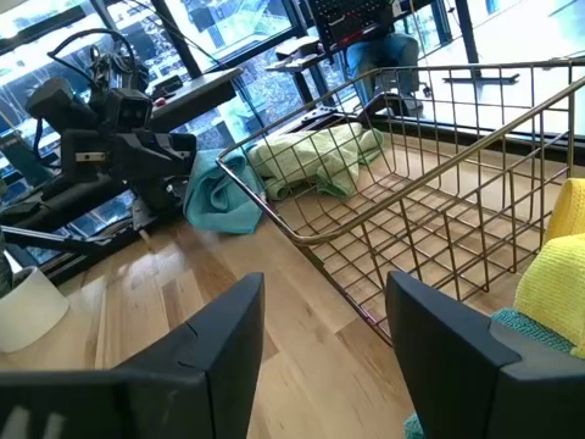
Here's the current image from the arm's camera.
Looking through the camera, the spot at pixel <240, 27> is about 337.7 centimetres away.
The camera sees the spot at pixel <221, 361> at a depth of 6.3 centimetres.
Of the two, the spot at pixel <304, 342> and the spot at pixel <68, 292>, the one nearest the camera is the spot at pixel <304, 342>.
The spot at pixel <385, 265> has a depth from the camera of 36.1 centimetres.
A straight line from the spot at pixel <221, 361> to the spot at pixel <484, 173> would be 42.6 centimetres long.
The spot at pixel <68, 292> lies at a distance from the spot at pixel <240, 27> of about 327.3 centimetres.
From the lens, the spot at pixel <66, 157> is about 47.9 centimetres away.
